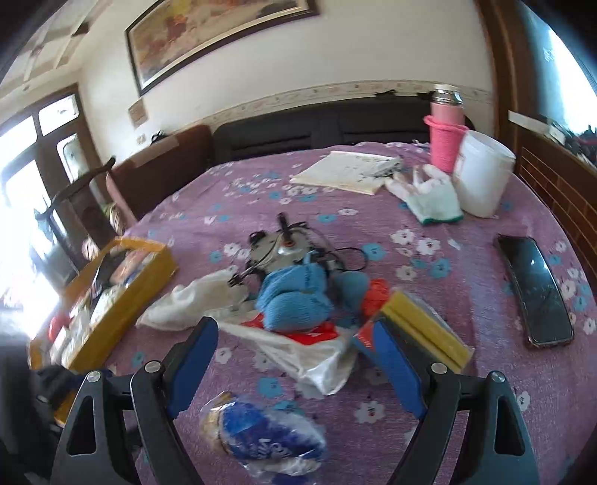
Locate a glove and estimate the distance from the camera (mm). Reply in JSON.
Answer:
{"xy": [429, 197], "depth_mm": 262}

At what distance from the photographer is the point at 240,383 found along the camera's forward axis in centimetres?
16.3

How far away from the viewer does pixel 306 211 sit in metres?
0.35

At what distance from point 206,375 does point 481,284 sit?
27.7cm

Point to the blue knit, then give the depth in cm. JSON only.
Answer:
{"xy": [295, 299], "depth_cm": 14.9}

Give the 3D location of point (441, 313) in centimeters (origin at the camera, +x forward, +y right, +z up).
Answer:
(17.0, 13.0, -5.0)

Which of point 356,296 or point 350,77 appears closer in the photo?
point 356,296

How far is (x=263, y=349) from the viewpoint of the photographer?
16.9 centimetres

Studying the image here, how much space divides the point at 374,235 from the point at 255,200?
24.1cm

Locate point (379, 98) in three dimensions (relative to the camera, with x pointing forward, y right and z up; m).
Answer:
(1.118, 0.530, 0.999)

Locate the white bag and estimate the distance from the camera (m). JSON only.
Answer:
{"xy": [309, 357], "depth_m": 0.136}

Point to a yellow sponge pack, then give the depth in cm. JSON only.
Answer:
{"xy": [425, 324], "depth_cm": 13.3}

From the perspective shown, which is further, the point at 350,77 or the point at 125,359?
the point at 350,77

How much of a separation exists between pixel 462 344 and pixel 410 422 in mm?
66

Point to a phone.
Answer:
[533, 291]

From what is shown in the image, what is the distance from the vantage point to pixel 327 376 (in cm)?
12.3

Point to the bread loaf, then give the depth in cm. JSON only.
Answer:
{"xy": [268, 440], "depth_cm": 10.0}

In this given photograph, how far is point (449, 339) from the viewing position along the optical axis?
12.7 cm

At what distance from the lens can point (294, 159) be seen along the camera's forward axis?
0.57 m

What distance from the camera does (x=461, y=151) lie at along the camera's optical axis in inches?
9.04

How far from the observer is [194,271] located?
0.29m

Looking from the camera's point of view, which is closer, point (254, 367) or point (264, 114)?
point (254, 367)

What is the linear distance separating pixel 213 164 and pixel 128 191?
0.71m
